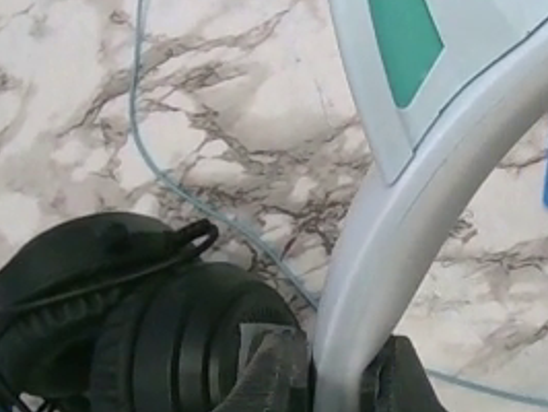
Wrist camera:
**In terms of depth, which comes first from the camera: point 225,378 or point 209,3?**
Point 225,378.

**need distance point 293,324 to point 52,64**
257 millimetres.

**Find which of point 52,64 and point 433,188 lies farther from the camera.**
Point 52,64.

